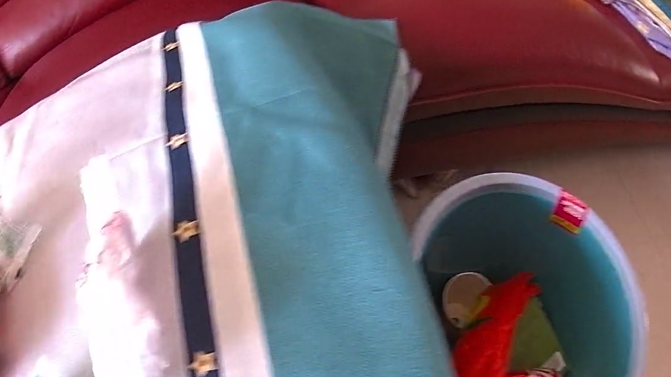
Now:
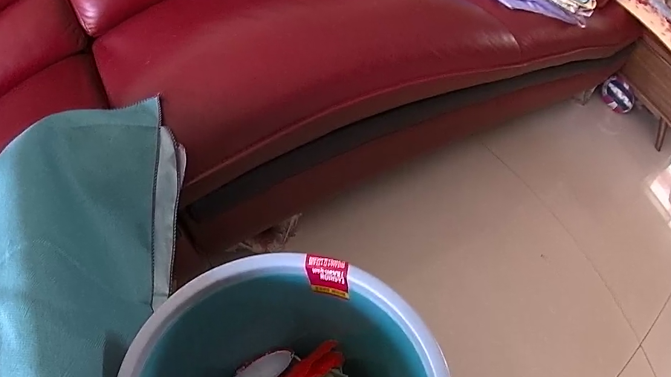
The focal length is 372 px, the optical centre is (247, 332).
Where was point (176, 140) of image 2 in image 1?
[412, 63]
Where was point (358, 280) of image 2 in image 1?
[594, 220]
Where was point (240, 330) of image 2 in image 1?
[474, 238]
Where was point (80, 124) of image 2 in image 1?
[317, 18]
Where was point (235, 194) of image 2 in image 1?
[429, 130]
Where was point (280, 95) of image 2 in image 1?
[493, 60]
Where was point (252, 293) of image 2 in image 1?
[508, 205]
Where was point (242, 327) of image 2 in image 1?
[478, 236]
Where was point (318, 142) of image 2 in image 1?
[504, 110]
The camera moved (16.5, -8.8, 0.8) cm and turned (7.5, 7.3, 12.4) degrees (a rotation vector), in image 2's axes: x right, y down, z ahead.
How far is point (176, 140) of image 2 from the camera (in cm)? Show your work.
Match in image 1: (412, 63)
Lens distortion: too large to triangulate
Estimated depth ~ 38.4 cm
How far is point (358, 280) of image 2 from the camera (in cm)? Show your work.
Match in image 1: (594, 220)
Lens distortion: too large to triangulate
Estimated depth ~ 23.9 cm
